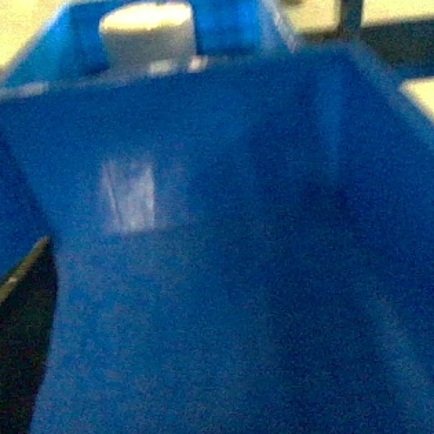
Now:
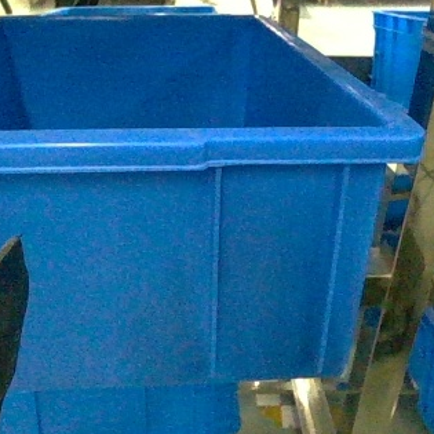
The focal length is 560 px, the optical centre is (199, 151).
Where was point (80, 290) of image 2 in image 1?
out of view
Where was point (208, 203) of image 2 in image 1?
out of view
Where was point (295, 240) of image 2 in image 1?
out of view
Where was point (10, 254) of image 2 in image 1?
on the gripper
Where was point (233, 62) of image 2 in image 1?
[319, 113]
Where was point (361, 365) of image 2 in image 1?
out of view
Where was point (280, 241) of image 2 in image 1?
out of view
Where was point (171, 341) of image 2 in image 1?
out of view
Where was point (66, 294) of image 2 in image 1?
out of view
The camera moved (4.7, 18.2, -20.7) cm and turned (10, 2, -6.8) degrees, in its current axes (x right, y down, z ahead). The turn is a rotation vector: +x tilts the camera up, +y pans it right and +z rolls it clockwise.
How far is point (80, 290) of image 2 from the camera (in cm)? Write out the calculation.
Match in image 1: out of view, so can't triangulate
Depth by eye ≈ 30.2 cm
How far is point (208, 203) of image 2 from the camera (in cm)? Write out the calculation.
Match in image 1: out of view, so can't triangulate
Depth by eye ≈ 28.4 cm
